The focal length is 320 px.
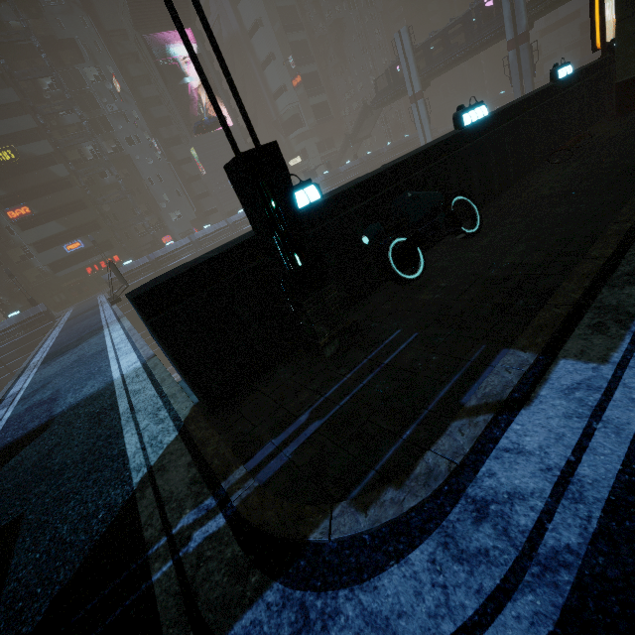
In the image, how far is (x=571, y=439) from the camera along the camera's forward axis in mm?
2410

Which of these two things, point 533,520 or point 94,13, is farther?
point 94,13

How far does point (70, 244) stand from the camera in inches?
1710

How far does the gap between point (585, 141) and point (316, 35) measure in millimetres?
90273

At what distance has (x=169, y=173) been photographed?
5209 centimetres

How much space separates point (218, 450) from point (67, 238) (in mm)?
53093

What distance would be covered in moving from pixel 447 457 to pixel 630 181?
722 cm

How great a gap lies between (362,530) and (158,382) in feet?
18.8

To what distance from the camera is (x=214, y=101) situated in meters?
3.72

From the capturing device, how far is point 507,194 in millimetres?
8602

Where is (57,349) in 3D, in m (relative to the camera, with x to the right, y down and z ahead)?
(-12.97, 1.61, 15.81)

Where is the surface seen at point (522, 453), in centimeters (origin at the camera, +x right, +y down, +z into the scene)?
(159, 106, 246)

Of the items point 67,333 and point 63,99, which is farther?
point 63,99

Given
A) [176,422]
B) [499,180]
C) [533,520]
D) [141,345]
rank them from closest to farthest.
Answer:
1. [533,520]
2. [176,422]
3. [499,180]
4. [141,345]

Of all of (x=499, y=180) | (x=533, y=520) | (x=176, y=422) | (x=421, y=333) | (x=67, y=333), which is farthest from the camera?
(x=67, y=333)

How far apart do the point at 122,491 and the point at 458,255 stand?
21.9ft

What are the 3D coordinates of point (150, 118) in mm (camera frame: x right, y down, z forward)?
(-27250, -32425, 51750)

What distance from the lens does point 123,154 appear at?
158 feet

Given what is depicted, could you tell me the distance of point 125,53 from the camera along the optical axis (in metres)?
48.3

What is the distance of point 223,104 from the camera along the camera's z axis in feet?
189

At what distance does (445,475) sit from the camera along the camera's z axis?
2516mm

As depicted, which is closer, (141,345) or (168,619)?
(168,619)

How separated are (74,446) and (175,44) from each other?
78968 mm
